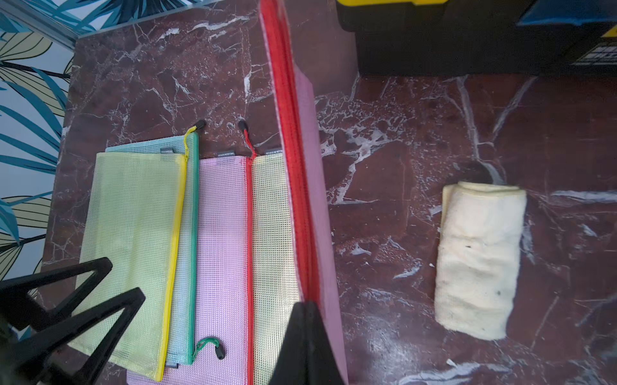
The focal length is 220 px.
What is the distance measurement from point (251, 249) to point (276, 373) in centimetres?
27.9

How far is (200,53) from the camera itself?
396 mm

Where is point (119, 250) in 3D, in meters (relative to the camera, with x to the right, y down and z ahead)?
(-0.336, 0.104, 0.396)

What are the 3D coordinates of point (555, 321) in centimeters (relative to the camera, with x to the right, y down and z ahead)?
(26.3, 12.9, 22.5)

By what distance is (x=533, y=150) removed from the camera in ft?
0.805

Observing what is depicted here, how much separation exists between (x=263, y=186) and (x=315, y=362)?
0.283 m

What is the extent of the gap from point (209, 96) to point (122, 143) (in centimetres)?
21.1

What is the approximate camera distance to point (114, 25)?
499 millimetres

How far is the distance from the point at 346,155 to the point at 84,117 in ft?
1.860

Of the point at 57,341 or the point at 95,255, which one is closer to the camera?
the point at 57,341

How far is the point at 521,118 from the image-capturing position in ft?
0.825

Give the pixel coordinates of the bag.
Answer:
(317,200)

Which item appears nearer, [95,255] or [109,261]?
[109,261]

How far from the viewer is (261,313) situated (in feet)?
1.017

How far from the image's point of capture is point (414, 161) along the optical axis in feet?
0.912

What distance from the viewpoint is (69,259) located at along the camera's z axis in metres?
0.432

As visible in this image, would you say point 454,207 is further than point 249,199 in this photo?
No

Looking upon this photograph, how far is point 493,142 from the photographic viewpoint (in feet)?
0.843
